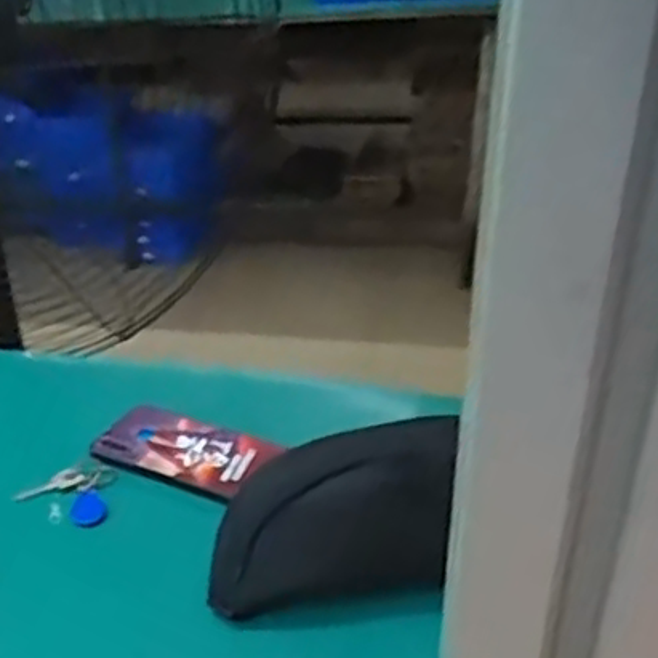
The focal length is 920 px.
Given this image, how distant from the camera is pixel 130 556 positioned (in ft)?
2.08

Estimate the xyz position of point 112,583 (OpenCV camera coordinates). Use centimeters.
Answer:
(-15.1, 17.8, 61.9)

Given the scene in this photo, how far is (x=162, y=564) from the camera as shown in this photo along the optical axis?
630 millimetres

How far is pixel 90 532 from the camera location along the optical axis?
648 millimetres

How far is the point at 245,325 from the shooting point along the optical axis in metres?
2.38

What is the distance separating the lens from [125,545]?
25.20 inches

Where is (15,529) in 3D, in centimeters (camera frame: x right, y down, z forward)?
(-23.1, 14.6, 64.3)

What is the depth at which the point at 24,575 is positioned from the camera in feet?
2.02

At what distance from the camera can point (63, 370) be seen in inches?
34.51

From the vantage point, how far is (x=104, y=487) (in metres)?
0.68

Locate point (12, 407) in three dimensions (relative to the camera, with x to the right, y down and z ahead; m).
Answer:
(-0.306, 0.074, 0.857)

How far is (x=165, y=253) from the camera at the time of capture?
2.81 meters
